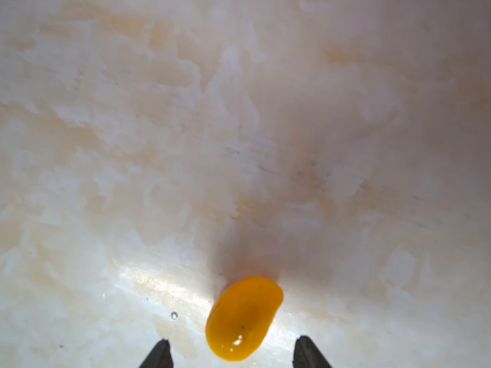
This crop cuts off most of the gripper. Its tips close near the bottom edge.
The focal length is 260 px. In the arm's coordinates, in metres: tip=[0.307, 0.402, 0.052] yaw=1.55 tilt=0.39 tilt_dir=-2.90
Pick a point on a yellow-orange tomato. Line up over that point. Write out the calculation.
Yellow-orange tomato: at (241, 315)
Going straight down, the gripper lands at: (240, 331)
Error right in the picture: about 0.001 m
Error up in the picture: about 0.006 m
Picture right, in the arm's axes = (cos(yaw), sin(yaw)) = (cos(1.55), sin(1.55)) = (0.021, 1.000)
Picture up, in the arm's axes = (-sin(yaw), cos(yaw)) = (-1.000, 0.021)
Move = error right * picture right + error up * picture up = 0.001 * (0.021, 1.000) + 0.006 * (-1.000, 0.021) = (-0.006, 0.001) m
Target = tip + move = (0.307, 0.402) + (-0.006, 0.001) = (0.301, 0.403) m
Length of the move = sqrt((-0.006)^2 + 0.001^2) = 0.006 m
Already lined up (within 0.02 m)? 0.006 < 0.02, so yes
